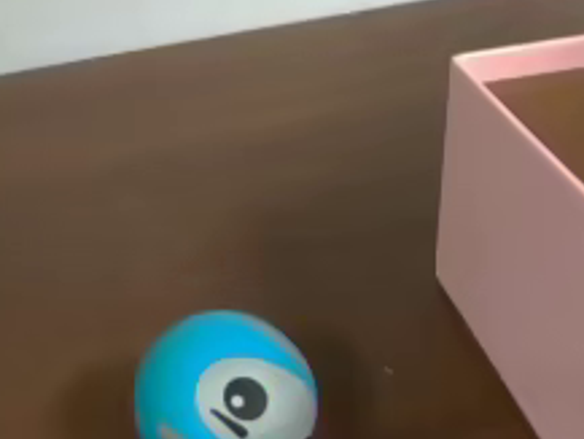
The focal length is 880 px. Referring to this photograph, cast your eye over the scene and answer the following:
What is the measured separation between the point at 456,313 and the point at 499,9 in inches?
12.34

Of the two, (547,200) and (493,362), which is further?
(493,362)

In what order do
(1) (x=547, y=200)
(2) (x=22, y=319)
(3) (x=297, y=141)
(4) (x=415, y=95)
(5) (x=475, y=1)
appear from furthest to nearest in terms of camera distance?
(5) (x=475, y=1)
(4) (x=415, y=95)
(3) (x=297, y=141)
(2) (x=22, y=319)
(1) (x=547, y=200)

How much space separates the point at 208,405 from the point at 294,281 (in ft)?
0.441

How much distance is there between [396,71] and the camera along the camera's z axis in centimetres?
55.7

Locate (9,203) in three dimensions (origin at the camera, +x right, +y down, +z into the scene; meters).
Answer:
(-0.150, -0.008, 0.451)

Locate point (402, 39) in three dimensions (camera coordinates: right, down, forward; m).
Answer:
(0.069, -0.118, 0.596)

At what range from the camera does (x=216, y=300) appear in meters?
0.385

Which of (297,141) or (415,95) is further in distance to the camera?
(415,95)

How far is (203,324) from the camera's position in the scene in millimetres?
285

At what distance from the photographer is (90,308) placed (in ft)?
1.245

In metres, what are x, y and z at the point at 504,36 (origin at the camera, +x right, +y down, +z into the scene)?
(0.130, -0.116, 0.592)

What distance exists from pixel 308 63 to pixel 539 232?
0.306m

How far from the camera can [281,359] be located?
277 millimetres

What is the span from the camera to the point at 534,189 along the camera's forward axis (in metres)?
0.291

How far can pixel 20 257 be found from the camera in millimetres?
412

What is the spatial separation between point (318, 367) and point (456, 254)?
7.1 cm

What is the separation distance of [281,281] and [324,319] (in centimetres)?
3.0

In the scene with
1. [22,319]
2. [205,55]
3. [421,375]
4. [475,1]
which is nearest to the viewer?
[421,375]

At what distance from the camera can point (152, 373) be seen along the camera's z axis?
0.280 meters

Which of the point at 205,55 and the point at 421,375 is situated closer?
the point at 421,375

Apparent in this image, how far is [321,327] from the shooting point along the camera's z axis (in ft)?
1.212

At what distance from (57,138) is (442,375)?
27.2 cm
